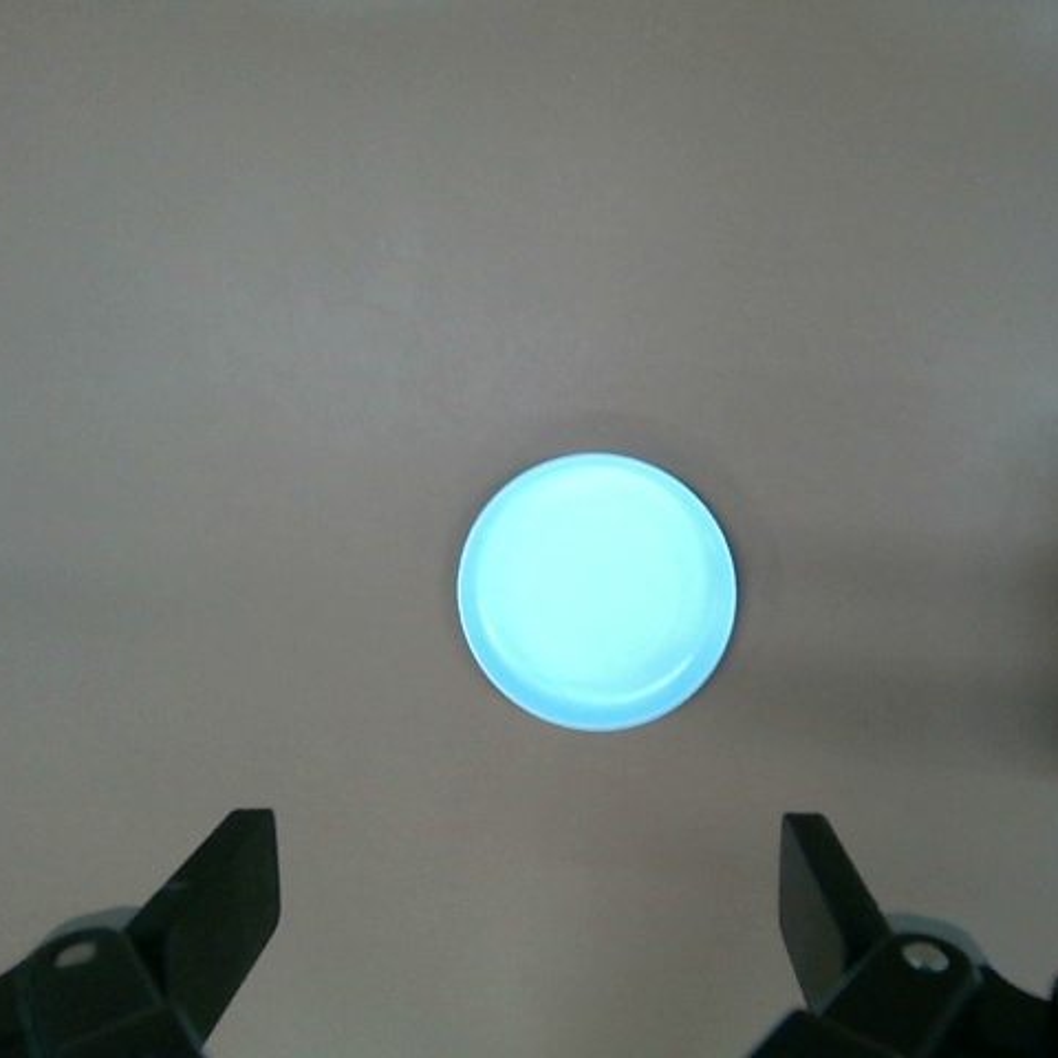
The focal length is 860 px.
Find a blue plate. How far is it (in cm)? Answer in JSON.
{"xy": [598, 578], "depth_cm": 58.2}
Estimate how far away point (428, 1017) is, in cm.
63.0
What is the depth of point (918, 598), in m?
0.57
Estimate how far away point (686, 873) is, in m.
0.60
